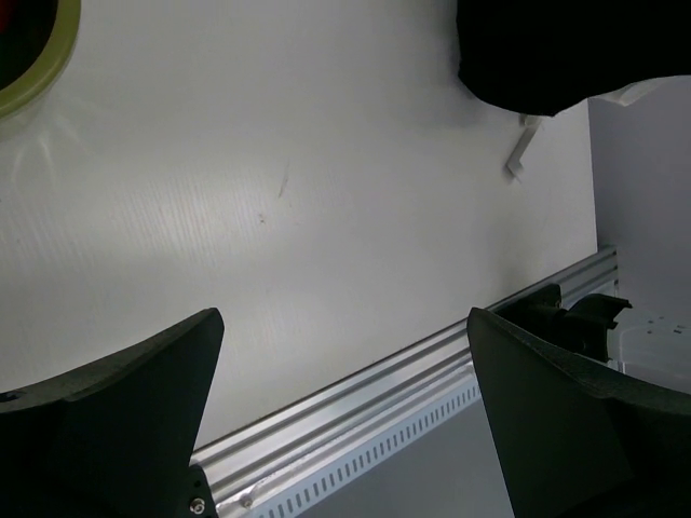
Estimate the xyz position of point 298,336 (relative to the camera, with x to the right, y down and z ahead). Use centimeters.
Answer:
(-5.4, 7.7, 46.4)

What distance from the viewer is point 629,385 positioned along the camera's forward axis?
8.0 centimetres

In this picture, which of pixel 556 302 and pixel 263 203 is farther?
pixel 556 302

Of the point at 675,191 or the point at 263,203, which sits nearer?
the point at 263,203

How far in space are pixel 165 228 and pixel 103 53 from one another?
0.492ft

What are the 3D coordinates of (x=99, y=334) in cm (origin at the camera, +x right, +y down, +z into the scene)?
(-21.3, 5.9, 36.0)

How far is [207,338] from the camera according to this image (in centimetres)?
13.6

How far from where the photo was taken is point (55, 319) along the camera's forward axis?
13.47 inches

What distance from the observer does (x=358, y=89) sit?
479mm

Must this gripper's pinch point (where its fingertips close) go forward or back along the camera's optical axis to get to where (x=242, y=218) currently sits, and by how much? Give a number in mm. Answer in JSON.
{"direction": "forward", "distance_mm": 271}

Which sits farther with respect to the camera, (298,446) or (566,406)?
(298,446)

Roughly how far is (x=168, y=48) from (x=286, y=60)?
0.114 meters

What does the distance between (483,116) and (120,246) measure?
49.1 centimetres

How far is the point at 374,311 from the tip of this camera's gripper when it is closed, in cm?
37.1

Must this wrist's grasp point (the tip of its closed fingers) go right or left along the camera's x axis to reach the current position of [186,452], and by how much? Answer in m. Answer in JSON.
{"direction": "left", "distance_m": 0.044}

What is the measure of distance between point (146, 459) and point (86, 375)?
0.024 meters

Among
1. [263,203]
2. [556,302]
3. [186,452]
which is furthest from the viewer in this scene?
[556,302]

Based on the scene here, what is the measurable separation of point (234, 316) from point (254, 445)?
0.141 m

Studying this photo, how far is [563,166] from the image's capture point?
0.710 meters

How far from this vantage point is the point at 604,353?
0.538 m

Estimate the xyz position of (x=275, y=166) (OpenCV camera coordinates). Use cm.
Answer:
(-7.4, -10.1, 43.4)

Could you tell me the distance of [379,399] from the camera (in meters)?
0.532

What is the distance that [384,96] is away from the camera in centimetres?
50.0

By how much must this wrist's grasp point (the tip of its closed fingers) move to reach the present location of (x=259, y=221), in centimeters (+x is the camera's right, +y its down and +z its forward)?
(-8.8, -6.2, 28.0)

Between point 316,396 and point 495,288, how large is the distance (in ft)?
1.056

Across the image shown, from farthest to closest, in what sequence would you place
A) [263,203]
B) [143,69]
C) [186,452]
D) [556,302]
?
[556,302] > [263,203] > [143,69] > [186,452]

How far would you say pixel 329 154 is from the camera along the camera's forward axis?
0.466 meters
